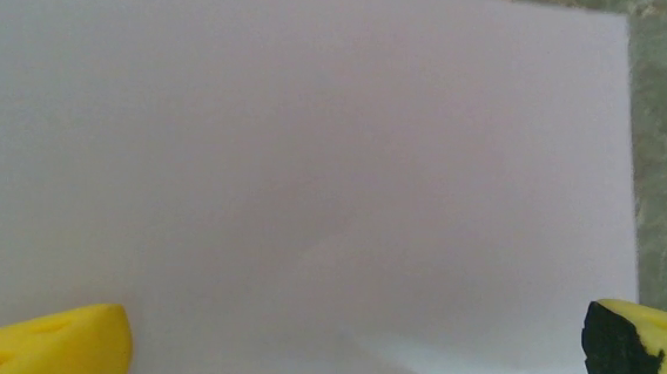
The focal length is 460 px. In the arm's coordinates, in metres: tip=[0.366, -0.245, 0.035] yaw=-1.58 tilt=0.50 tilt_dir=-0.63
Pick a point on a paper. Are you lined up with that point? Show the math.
Paper: pixel (330, 165)
Going straight down, the gripper lands at: (329, 293)
Error right in the picture ≈ 0.001 m
Error up in the picture ≈ 0.031 m
Picture right, in the arm's axes = (cos(yaw), sin(yaw)) = (cos(-1.58), sin(-1.58)) = (-0.009, -1.000)
Picture up, in the arm's axes = (-sin(yaw), cos(yaw)) = (1.000, -0.009)
Move = error right · picture right + error up · picture up = 0.001 · (-0.009, -1.000) + 0.031 · (1.000, -0.009) = (0.031, -0.001) m
New position = tip + move = (0.366, -0.245) + (0.031, -0.001) = (0.397, -0.246) m
Length of the move = √(0.031² + (-0.001)²) = 0.031 m
Lined up (within 0.02 m)? 0.031 ≥ 0.02, so no
